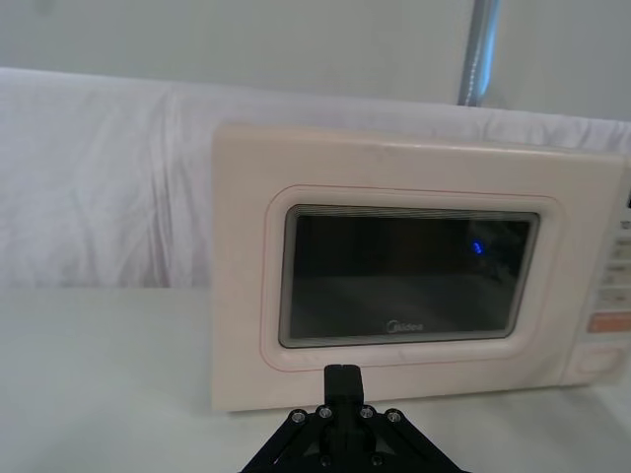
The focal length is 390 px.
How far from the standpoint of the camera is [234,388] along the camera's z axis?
32.8 cm

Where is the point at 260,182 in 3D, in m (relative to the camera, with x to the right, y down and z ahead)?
(-0.041, -0.039, 0.277)

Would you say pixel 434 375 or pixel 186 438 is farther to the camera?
pixel 434 375

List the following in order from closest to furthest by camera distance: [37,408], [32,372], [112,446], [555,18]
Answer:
[112,446] → [37,408] → [32,372] → [555,18]

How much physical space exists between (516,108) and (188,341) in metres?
0.905

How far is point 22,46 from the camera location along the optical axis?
2.410 ft

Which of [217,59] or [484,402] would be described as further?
[217,59]

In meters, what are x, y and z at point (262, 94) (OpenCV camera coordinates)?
(-0.088, -0.228, 0.619)

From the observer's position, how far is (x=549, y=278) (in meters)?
0.359

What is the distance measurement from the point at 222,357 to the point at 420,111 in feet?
1.713

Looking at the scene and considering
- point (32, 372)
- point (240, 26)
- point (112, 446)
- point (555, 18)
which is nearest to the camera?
point (112, 446)

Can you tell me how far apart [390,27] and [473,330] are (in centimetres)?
71.6

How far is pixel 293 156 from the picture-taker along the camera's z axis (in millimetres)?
276

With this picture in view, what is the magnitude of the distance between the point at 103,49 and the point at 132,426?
0.730m

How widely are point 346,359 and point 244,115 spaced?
42.8 cm

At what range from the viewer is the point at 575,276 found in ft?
1.190

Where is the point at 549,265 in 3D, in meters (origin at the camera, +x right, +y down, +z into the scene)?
(0.212, 0.026, 0.355)

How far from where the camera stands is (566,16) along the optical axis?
34.84 inches

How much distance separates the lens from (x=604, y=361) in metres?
0.409

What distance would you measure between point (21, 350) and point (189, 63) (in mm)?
609

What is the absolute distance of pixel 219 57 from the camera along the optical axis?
0.803 metres

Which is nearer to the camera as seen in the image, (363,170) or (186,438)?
(363,170)

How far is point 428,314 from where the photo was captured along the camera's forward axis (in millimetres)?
354
